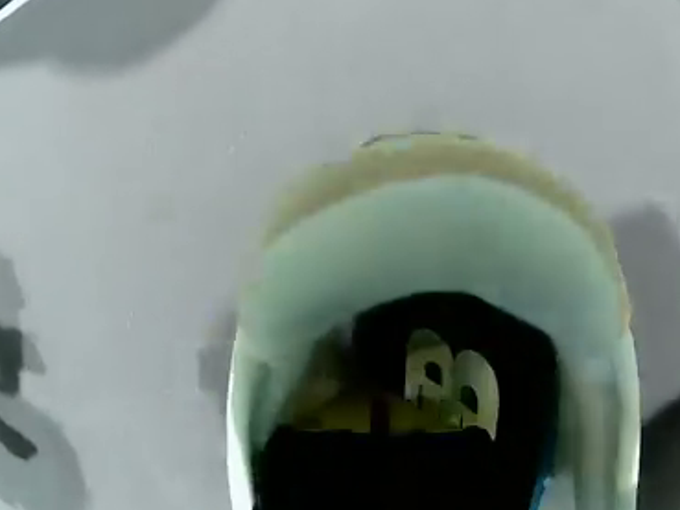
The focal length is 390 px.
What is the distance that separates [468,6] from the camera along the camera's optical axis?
15.7cm

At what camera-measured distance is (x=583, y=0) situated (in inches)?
5.93

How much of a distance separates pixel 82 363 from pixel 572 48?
0.961ft

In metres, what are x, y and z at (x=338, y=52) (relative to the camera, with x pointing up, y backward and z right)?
(0.092, -0.161, -0.003)

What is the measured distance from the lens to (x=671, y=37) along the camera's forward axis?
142 mm

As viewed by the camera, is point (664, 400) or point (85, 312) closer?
point (664, 400)

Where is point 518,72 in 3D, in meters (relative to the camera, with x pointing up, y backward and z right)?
(0.084, -0.151, 0.079)

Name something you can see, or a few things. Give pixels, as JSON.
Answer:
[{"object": "black insole", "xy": [524, 363]}]

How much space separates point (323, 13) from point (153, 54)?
3.72 inches

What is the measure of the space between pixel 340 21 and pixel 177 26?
9.2 centimetres

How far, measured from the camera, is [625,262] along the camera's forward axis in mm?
136

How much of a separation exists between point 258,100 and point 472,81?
0.095m

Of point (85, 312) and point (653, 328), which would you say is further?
point (85, 312)

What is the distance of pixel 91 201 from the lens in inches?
6.69

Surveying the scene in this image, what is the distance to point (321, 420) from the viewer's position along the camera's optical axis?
109mm

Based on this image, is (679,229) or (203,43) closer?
(679,229)

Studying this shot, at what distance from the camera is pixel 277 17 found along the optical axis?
16.8cm

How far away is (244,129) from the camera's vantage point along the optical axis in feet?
0.533
